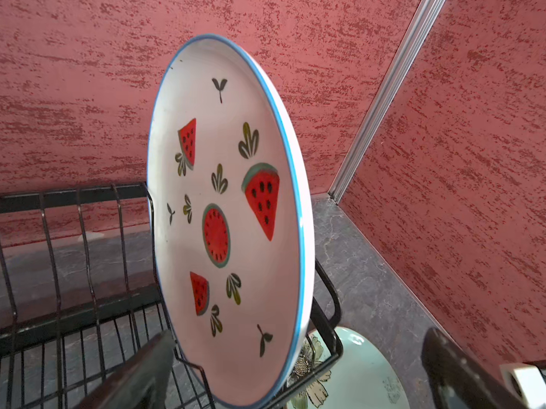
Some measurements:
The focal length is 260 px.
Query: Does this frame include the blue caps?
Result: no
Query: Is the spot at <88, 193> at a shallower depth than the spot at <65, 103>?
Result: yes
